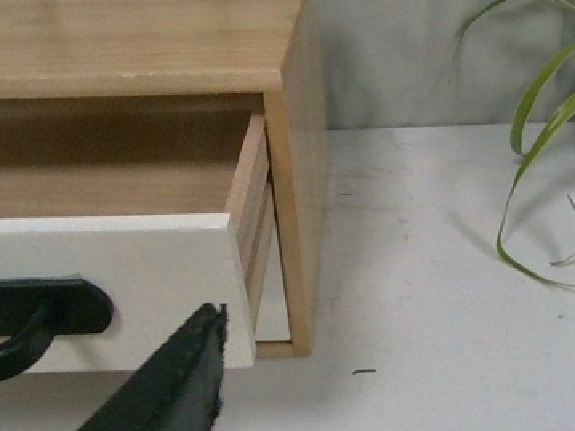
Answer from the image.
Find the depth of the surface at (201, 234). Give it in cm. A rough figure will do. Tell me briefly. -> The surface at (201, 234) is at a depth of 24 cm.
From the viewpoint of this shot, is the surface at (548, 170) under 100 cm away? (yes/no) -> Yes
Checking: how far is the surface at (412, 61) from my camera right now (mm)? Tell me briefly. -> Looking through the camera, the surface at (412, 61) is about 647 mm away.
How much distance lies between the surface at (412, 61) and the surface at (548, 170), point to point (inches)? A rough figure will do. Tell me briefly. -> The Euclidean distance from the surface at (412, 61) to the surface at (548, 170) measures 7 in.
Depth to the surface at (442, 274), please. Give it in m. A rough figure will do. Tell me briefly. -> The camera is separated from the surface at (442, 274) by 0.50 m.
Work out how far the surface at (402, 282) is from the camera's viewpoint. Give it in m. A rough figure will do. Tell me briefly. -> The range from the camera to the surface at (402, 282) is 0.50 m.
